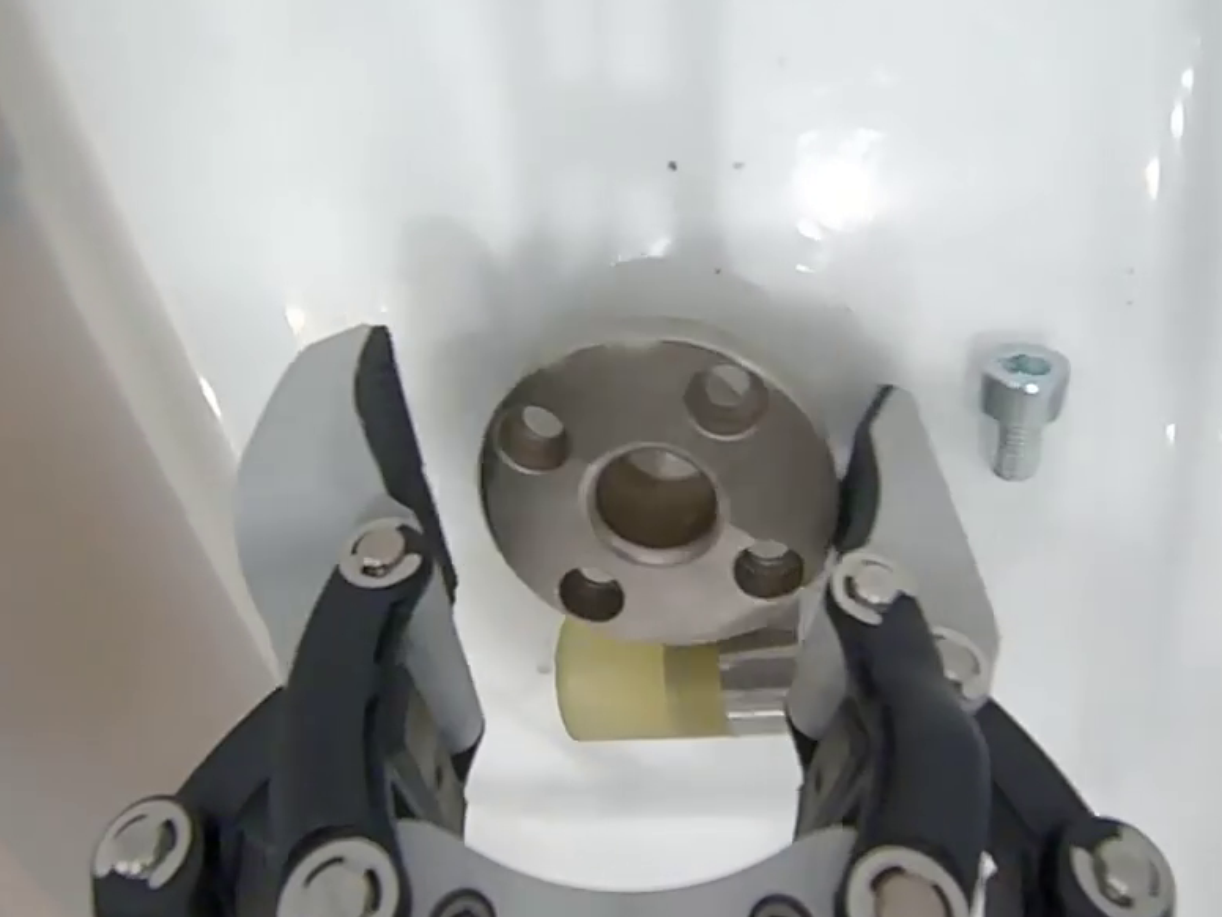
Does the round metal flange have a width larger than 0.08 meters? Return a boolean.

False

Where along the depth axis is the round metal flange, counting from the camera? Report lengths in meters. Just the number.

0.124

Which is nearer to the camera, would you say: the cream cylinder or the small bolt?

small bolt

